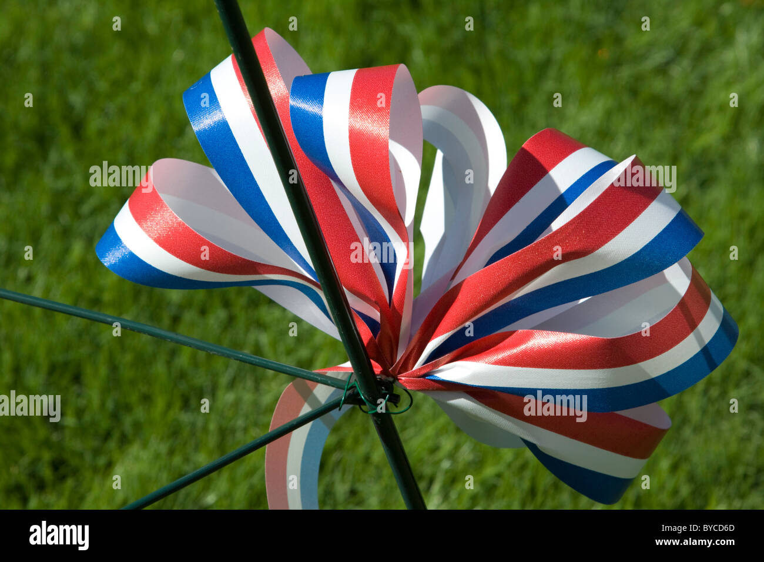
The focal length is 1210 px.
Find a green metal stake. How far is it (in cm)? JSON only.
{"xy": [237, 454], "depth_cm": 56.0}
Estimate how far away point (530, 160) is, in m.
0.629
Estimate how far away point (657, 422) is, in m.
0.649
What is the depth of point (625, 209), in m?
0.570
